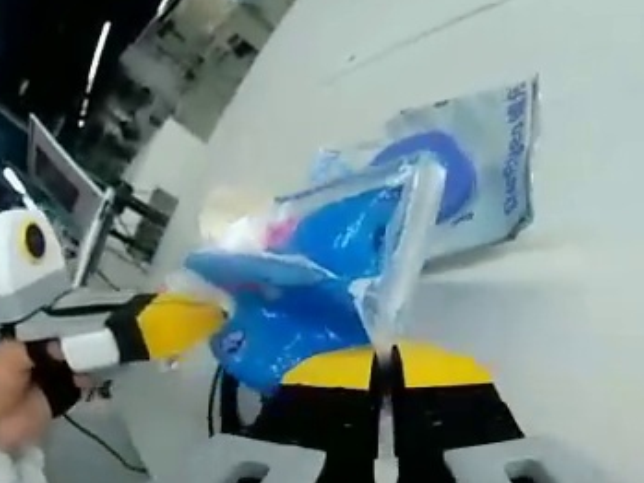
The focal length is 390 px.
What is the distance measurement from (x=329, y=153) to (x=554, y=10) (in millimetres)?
234

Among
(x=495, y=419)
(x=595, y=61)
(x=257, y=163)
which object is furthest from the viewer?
(x=257, y=163)

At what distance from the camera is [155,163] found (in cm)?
205.3

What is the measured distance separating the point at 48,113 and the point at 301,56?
5737 mm

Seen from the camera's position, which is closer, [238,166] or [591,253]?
[591,253]

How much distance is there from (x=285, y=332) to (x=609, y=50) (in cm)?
25.5

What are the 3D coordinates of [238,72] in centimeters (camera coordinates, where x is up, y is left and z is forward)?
(207.7, 110.5, 452.7)

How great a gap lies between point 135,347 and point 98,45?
6.101 meters

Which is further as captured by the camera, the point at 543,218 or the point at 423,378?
the point at 543,218

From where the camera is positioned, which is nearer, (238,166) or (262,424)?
(262,424)

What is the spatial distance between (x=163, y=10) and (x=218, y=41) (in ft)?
3.570

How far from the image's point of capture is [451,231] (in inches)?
8.68

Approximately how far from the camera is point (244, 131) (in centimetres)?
68.1

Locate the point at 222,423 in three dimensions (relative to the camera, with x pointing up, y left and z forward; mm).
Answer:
(-166, 93, 317)

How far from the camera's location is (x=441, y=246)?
0.221m

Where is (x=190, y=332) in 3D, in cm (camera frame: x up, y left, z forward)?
(-5.2, 7.2, 20.2)

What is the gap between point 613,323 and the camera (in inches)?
5.32

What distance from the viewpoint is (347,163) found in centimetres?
33.1

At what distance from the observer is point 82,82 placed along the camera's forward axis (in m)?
4.649

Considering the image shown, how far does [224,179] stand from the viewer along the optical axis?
0.635 m

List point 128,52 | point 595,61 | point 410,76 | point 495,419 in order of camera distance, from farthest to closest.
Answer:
point 128,52 → point 410,76 → point 595,61 → point 495,419

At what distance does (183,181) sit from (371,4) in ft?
6.078

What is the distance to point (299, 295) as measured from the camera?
15.0 centimetres
